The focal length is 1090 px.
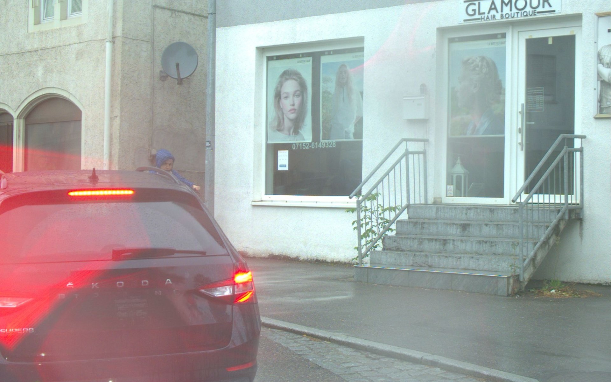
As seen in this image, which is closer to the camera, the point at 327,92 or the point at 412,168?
the point at 412,168

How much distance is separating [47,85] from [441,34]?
922cm

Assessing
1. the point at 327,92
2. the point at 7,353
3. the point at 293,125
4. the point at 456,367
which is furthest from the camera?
the point at 327,92

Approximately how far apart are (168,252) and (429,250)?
8198 mm

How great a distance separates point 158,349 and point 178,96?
1509 cm

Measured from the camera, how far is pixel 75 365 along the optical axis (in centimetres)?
538

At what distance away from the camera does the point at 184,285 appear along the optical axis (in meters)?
5.55

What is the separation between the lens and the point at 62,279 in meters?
5.39

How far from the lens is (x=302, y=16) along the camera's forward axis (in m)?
16.4

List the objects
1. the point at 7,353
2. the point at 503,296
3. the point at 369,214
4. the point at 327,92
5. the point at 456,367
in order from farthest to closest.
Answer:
the point at 327,92
the point at 369,214
the point at 503,296
the point at 456,367
the point at 7,353

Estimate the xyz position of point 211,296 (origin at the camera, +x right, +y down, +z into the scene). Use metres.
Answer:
(-0.47, 0.56, 5.56)

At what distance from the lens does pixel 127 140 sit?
758 inches

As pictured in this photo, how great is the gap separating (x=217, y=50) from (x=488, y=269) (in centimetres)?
1009

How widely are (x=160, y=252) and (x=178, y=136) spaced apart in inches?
587

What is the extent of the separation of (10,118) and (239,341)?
58.0 ft

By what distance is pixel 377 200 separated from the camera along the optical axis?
1415 cm

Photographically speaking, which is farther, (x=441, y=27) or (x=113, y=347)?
(x=441, y=27)

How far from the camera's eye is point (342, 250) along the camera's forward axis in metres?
15.8

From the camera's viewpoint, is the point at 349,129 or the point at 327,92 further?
the point at 327,92

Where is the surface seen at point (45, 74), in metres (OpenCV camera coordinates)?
(-4.97, -2.15, 21.00)

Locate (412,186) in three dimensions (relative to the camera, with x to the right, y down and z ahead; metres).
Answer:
(1.49, -0.01, 14.95)

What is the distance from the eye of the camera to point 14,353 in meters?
5.31

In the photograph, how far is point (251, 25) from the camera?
1705 cm
